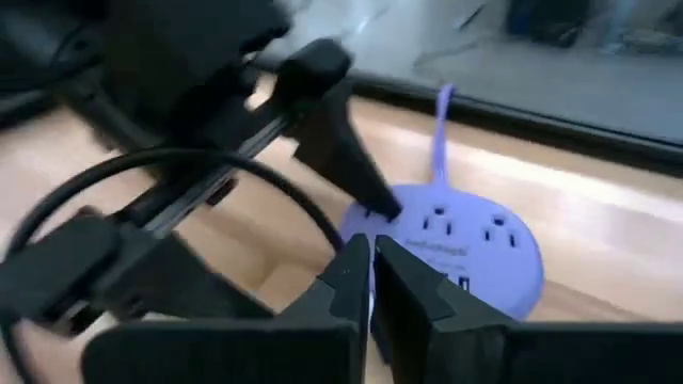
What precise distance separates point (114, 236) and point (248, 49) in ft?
0.268

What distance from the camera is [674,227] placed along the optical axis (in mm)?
229

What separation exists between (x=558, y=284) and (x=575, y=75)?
2.424 meters

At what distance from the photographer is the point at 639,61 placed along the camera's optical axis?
2227mm

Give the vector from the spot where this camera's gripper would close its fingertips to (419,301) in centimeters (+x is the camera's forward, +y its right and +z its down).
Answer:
(-4.5, 0.5, 0.2)

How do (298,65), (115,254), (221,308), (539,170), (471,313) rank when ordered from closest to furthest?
(471,313)
(115,254)
(221,308)
(298,65)
(539,170)

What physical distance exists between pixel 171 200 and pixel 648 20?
11.224ft

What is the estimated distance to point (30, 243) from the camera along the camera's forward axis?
105 millimetres

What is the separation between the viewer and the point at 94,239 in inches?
4.36

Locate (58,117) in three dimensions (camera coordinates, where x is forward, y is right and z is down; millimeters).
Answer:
(341, -281, -73)

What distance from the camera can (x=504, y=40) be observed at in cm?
251.2

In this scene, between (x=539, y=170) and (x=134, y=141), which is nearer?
(x=134, y=141)

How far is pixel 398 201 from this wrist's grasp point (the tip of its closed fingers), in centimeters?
10.7

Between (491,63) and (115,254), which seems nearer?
(115,254)

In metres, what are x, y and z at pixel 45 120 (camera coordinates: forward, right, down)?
(0.338, -0.291, -0.070)

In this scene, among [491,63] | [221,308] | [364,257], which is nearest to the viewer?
[364,257]

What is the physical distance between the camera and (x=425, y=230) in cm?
20.0

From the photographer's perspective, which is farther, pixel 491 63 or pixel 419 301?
pixel 491 63

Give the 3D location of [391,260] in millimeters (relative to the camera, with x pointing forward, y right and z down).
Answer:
(84, 13, 17)

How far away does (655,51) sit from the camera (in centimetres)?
234.5

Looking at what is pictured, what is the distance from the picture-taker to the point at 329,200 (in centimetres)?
25.8

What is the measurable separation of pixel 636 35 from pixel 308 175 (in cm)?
323.6

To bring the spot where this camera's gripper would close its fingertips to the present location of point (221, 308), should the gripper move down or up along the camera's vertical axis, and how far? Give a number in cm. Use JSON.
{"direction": "down", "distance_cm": 2.8}

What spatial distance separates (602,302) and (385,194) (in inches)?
5.35

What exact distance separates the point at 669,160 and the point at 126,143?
359 mm

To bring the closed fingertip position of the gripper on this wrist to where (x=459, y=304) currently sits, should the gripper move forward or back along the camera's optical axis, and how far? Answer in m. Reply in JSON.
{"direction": "back", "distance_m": 0.046}

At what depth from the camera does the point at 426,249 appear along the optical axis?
191mm
